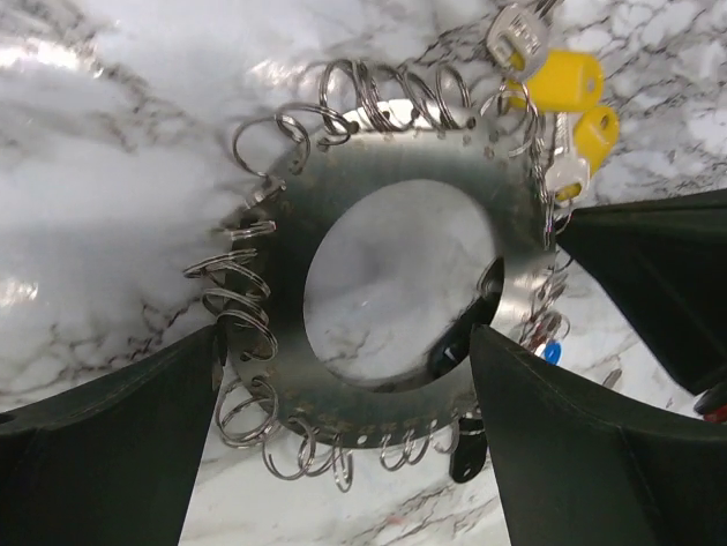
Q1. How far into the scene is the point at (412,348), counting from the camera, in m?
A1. 0.192 meters

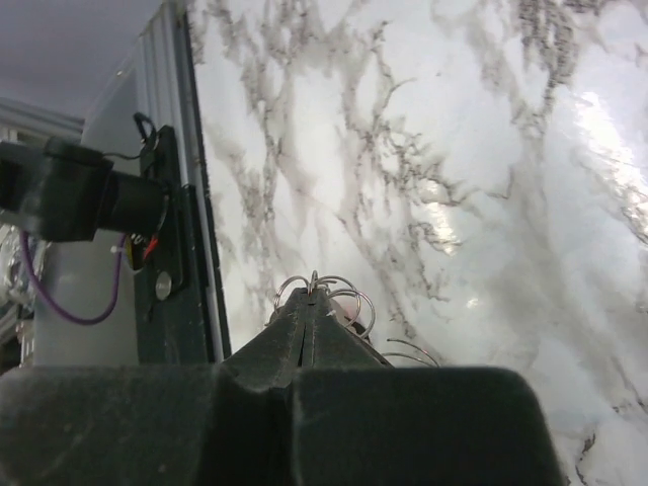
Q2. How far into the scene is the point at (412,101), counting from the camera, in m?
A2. 0.256 meters

